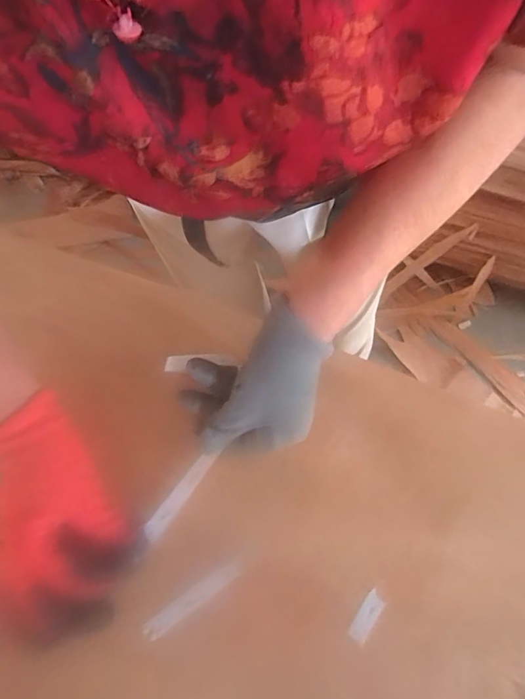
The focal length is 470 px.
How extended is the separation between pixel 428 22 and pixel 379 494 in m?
0.31

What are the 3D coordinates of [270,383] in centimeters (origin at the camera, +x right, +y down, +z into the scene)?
(0.6, 2.5, 34.3)

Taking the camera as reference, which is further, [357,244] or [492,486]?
[492,486]

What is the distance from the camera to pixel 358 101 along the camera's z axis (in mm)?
220

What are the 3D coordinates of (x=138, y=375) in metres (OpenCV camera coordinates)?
(-0.116, 0.024, 0.440)

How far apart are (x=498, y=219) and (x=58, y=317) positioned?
0.90m

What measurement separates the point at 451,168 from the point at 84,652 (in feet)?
1.40

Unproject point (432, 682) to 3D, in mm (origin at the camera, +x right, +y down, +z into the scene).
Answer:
(117, 228, 321)

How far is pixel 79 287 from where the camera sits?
1.592 feet

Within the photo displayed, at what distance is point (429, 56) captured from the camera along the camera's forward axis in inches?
8.26

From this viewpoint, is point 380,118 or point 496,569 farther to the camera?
point 496,569

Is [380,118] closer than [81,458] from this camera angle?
Yes

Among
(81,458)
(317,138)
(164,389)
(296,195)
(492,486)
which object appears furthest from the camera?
(164,389)

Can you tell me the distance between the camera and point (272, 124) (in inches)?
9.04

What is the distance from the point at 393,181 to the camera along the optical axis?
30.9 cm

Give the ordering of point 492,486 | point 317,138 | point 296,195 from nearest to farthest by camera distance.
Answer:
point 317,138, point 296,195, point 492,486

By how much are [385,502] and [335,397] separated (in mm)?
100

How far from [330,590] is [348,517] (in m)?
0.06

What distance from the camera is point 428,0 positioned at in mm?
188

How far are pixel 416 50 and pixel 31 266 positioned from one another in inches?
16.35

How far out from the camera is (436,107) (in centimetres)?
23.5

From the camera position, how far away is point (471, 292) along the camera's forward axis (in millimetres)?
1137

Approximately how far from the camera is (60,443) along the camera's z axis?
0.33 metres
